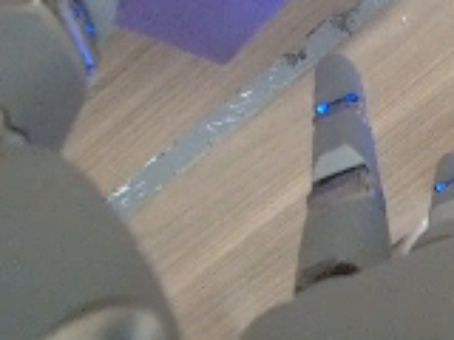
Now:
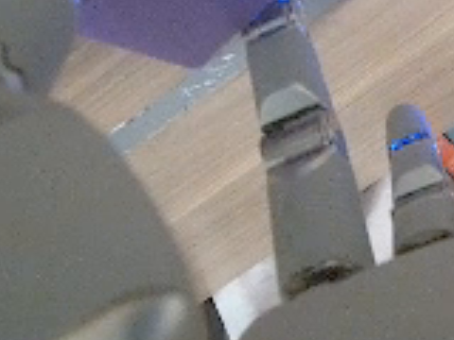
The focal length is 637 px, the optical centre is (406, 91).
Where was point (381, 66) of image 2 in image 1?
[394, 108]
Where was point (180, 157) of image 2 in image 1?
[208, 196]
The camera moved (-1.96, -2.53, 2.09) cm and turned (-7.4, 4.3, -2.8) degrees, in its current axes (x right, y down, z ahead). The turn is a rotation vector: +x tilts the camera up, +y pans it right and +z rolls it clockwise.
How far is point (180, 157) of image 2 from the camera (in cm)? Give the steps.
Same point in image 1: (208, 196)
Lens distortion: small, but non-square pixels can throw off triangulation
Depth ≈ 28.6 cm
